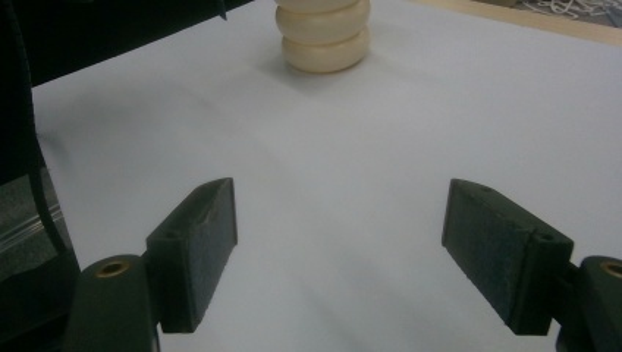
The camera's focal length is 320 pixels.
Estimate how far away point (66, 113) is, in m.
0.366
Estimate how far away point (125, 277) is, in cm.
6.3
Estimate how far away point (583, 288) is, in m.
0.062
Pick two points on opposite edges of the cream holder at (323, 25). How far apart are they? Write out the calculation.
Real size ≈ 9.2 cm
Edge pixels: (283, 36), (368, 36)
Apparent size = 368 − 283 = 85 px
